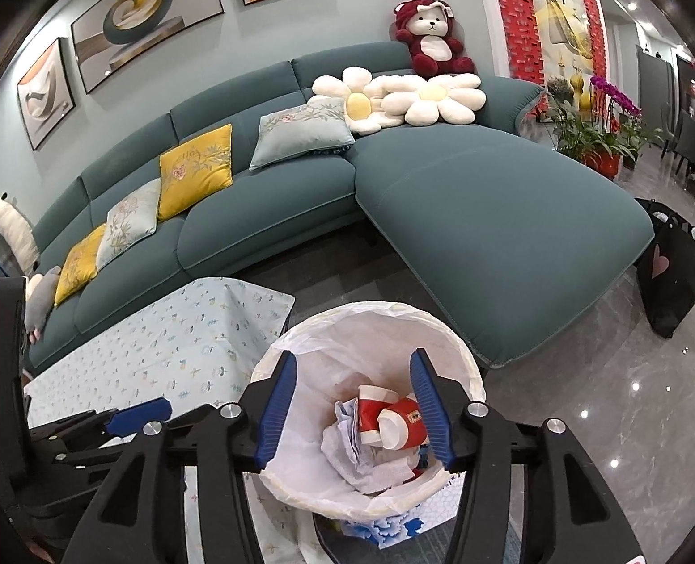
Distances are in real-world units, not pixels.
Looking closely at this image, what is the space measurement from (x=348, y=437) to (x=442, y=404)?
1.030ft

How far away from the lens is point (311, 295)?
3.428ft

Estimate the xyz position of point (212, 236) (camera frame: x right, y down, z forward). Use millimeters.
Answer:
(-457, -158, 856)

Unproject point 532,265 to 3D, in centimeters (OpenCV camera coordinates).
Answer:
(32.4, -3.0, 41.0)

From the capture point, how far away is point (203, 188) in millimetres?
984

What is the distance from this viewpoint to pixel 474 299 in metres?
0.428

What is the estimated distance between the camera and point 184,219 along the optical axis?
994 millimetres

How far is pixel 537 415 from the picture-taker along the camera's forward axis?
53.0 cm

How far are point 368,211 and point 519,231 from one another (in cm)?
44.9

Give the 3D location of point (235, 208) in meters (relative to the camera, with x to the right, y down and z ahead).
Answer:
(-0.384, -0.252, 0.876)

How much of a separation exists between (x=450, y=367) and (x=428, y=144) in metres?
0.794

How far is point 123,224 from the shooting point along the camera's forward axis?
913mm

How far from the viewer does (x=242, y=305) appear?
1.684 ft

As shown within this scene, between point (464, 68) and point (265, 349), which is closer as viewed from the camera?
point (265, 349)

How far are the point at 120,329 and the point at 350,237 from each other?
98.7 cm

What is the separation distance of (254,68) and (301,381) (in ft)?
5.245

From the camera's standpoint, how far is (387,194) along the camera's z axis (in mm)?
699

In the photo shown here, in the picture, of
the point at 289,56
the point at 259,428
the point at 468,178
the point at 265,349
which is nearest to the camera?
the point at 259,428

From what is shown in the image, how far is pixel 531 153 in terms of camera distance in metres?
0.658

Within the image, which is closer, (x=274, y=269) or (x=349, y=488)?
(x=349, y=488)

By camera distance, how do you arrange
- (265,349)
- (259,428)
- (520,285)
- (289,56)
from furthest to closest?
(289,56)
(265,349)
(520,285)
(259,428)

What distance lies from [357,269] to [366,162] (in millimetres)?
417

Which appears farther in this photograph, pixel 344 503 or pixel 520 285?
pixel 520 285
